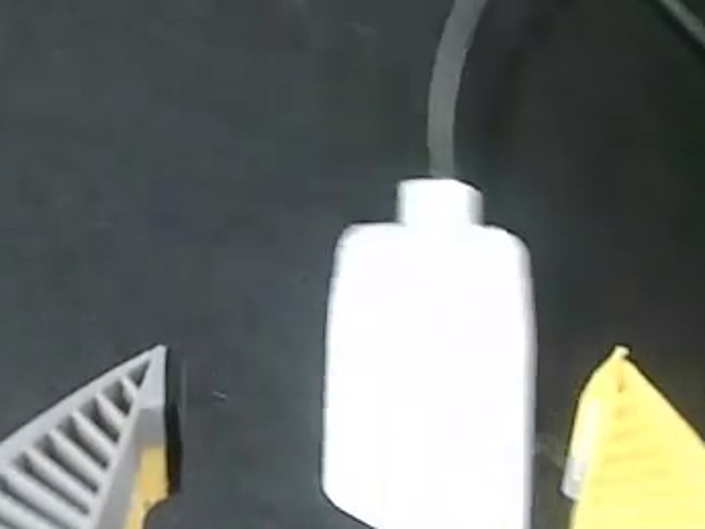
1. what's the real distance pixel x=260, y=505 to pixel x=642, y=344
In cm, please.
~7.5 cm.
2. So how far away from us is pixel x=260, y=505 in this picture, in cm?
~17.9 cm.
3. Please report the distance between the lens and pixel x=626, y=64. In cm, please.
~17.0 cm.
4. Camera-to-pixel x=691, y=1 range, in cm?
~16.9 cm.
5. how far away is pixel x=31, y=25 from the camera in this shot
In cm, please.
~18.2 cm.
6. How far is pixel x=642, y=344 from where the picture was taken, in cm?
~17.0 cm.
